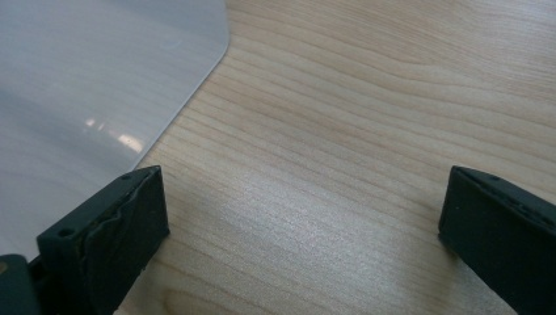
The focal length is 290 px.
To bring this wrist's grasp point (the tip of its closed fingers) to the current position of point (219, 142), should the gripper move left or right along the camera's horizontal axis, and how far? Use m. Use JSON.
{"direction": "left", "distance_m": 0.032}

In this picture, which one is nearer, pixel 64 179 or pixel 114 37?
pixel 64 179

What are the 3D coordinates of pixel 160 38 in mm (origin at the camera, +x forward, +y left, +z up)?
(139, 57, 58)

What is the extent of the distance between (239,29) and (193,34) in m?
0.02

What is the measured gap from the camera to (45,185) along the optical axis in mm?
104

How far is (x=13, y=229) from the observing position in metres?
0.10

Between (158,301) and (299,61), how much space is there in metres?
0.11

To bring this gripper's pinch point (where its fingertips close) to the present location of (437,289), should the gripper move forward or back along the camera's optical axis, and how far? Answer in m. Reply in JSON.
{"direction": "back", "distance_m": 0.021}

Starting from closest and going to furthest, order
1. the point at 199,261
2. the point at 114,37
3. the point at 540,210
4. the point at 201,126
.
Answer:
1. the point at 540,210
2. the point at 199,261
3. the point at 201,126
4. the point at 114,37

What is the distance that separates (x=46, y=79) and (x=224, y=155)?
0.09 m

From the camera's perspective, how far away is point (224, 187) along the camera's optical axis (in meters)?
0.11

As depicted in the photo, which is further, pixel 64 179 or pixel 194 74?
pixel 194 74

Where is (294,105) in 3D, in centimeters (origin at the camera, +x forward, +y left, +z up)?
(12.2, -0.7, 2.2)

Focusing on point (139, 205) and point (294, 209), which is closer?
point (139, 205)

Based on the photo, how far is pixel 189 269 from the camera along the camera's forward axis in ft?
0.31

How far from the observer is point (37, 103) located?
121 millimetres

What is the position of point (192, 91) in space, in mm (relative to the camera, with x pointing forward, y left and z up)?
(125, 37, 29)

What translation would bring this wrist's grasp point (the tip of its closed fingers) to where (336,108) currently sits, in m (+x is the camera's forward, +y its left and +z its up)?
(0.009, -0.016, 0.027)

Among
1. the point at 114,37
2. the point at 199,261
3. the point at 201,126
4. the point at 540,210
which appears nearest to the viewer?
the point at 540,210

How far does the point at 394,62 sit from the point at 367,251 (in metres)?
0.09

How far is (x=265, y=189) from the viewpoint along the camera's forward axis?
10.6 cm

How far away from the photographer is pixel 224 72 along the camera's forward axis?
0.13 m

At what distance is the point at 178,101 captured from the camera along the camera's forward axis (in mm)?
122

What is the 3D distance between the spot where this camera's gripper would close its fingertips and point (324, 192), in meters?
0.01

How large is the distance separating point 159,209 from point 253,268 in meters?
0.04

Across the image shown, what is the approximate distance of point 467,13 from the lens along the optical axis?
146 mm

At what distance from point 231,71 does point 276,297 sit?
0.312ft
